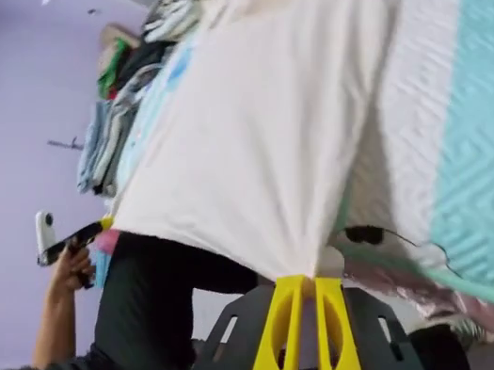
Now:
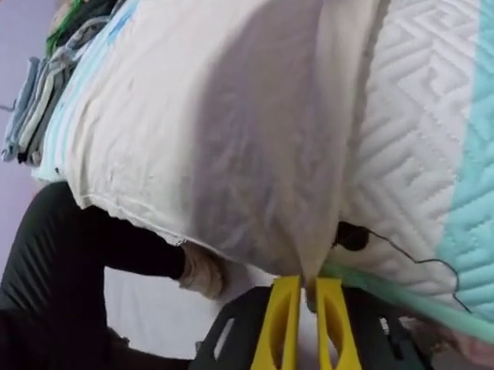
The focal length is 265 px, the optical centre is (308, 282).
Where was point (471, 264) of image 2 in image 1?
[452, 241]
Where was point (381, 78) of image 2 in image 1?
[385, 128]
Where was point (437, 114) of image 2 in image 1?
[421, 149]
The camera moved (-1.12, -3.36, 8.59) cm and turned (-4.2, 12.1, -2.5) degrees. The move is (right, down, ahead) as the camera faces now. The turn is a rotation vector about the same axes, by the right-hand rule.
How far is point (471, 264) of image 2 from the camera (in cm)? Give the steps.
Match in image 1: (452, 241)
Lens distortion: too large to triangulate
Depth by eye ≈ 12.4 cm
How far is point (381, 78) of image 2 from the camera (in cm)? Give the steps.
Match in image 1: (385, 128)
Lens distortion: too large to triangulate
Depth by eye ≈ 12.3 cm
